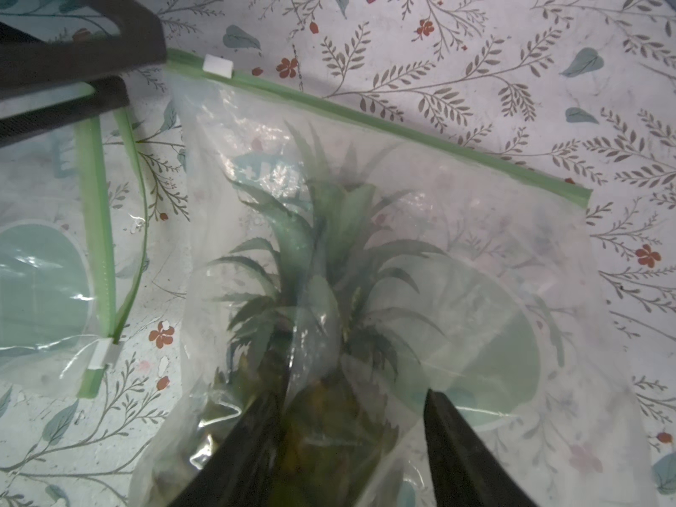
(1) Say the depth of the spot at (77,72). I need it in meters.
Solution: I'd say 0.089 m.
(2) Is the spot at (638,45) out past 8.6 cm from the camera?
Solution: yep
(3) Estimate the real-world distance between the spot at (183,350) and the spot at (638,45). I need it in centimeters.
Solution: roughly 38.3 cm
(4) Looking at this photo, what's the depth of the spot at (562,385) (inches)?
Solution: Looks like 6.8 in.
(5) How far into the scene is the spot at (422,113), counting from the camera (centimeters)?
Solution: 20.4 cm, roughly.
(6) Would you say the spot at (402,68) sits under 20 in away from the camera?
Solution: yep
